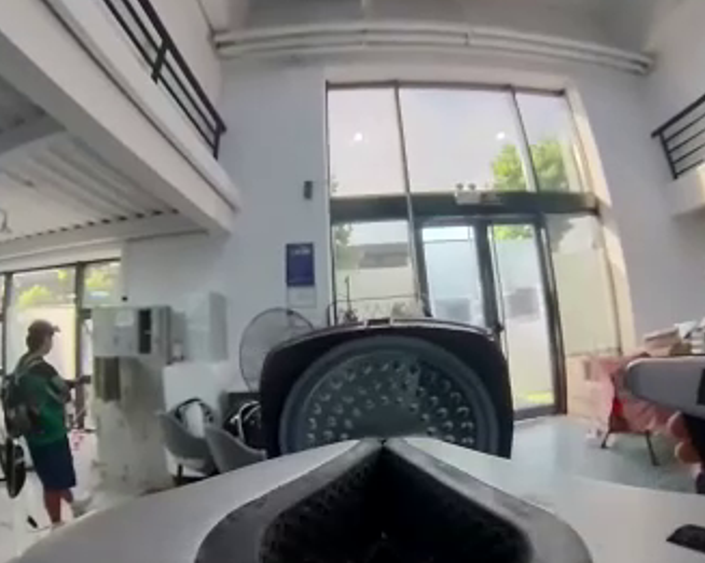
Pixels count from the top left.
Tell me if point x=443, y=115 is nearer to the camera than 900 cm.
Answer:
yes
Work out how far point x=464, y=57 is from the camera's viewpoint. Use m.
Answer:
approx. 3.621 m
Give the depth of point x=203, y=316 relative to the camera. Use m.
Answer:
approx. 2.903 m
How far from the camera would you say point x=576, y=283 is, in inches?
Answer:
approx. 136.1 in
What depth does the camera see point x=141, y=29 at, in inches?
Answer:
approx. 73.4 in
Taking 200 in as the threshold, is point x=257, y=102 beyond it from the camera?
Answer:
no
